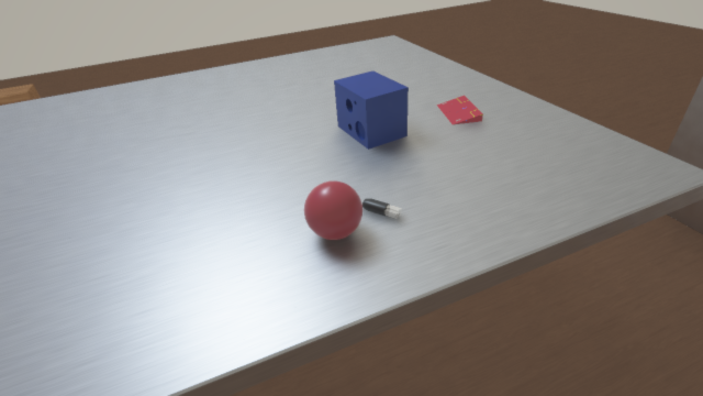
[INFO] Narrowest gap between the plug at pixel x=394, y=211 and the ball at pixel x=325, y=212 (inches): 0.8 inches
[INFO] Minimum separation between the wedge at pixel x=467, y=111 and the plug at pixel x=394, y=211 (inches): 9.4 inches
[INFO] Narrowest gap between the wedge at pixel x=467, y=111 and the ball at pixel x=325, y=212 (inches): 10.6 inches
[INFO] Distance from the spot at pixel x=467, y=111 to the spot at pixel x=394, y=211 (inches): 11.3 inches
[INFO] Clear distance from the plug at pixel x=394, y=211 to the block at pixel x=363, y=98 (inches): 5.2 inches
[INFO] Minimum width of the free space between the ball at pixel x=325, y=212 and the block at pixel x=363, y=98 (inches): 6.0 inches
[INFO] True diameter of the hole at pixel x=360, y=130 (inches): 1.1 inches
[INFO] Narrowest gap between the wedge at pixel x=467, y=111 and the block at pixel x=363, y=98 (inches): 3.1 inches
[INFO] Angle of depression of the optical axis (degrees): 36°
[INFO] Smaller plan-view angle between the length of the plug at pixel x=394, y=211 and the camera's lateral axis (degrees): 31°
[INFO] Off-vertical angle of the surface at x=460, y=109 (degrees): 75°
